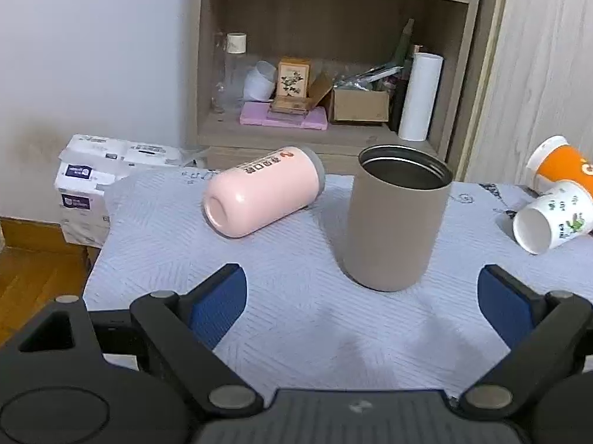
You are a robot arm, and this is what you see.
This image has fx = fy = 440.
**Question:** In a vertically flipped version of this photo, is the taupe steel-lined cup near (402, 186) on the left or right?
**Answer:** Right.

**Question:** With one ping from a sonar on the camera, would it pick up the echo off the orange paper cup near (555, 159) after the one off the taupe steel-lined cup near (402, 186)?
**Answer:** Yes.

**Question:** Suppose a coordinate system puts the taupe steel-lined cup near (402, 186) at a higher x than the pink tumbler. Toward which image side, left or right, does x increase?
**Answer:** Right.

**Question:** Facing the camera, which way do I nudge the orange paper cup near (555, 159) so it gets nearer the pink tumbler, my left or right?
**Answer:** Right.

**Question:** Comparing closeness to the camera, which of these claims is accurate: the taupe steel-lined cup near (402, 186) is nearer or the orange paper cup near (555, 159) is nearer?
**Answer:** The taupe steel-lined cup is nearer.

